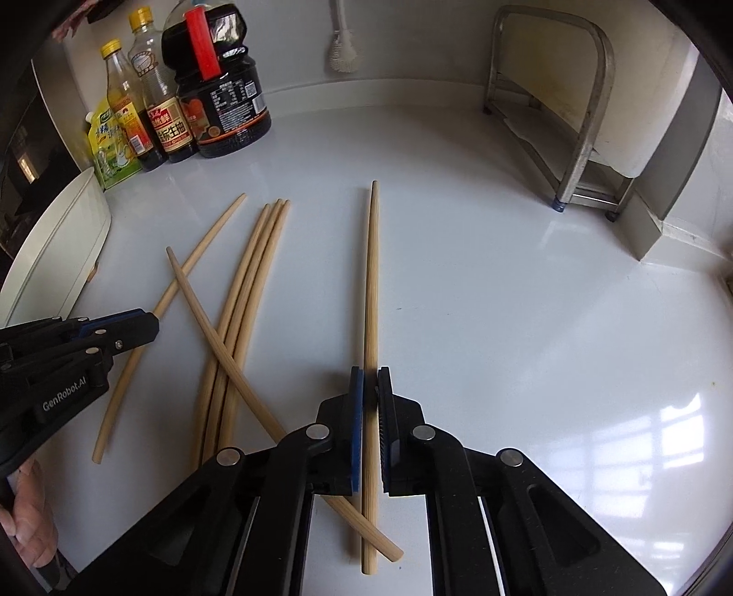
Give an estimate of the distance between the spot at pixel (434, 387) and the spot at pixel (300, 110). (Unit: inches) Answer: 14.9
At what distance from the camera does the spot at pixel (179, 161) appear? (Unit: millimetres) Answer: 289
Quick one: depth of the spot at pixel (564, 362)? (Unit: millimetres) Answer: 128
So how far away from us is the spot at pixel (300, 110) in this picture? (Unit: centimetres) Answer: 30.6
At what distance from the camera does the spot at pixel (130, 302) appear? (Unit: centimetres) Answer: 17.1
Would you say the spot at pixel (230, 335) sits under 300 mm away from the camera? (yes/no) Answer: yes
